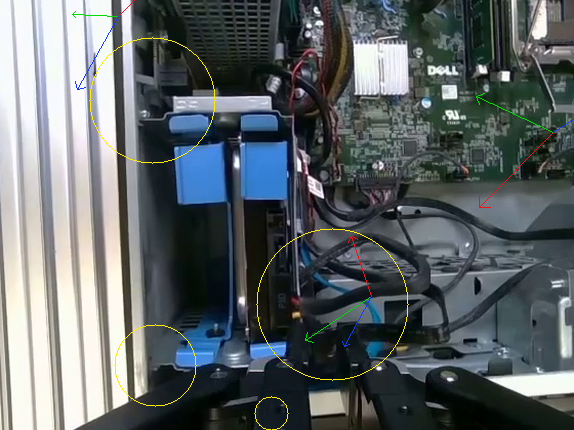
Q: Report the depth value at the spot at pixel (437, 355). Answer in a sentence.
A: From the lens, the spot at pixel (437, 355) is about 23 cm away.
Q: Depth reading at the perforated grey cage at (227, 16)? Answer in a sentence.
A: The depth of the perforated grey cage at (227, 16) is 21 cm.
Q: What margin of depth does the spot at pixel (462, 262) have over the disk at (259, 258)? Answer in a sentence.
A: Compared with the disk at (259, 258), the spot at pixel (462, 262) is farther from the lens by 10 cm.
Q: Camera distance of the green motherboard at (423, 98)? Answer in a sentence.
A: Seen from the camera, the green motherboard at (423, 98) lies at a depth of 33 cm.
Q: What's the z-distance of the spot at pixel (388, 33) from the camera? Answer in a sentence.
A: The distance between the camera and the spot at pixel (388, 33) comes out to 33 cm.
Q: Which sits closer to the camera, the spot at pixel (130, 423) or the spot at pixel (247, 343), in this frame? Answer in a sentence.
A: Looking at the spot at pixel (130, 423) and the spot at pixel (247, 343), the camera sits closer to the spot at pixel (130, 423).
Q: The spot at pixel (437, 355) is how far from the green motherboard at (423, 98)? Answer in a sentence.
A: The direct distance between the green motherboard at (423, 98) and the spot at pixel (437, 355) works out to 20 cm.
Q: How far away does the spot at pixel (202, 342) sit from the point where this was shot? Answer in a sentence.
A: The z-distance from the camera to the spot at pixel (202, 342) is 20 cm.
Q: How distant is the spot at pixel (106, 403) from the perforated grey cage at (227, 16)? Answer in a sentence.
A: A straight line from the perforated grey cage at (227, 16) to the spot at pixel (106, 403) would be 30 cm long.
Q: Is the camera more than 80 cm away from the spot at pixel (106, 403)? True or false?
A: false
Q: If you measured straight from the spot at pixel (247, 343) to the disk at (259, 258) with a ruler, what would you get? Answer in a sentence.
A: From the spot at pixel (247, 343) to the disk at (259, 258) it is 4 cm.
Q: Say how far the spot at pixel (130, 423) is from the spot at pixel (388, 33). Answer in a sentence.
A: The Euclidean distance from the spot at pixel (130, 423) to the spot at pixel (388, 33) measures 33 cm.
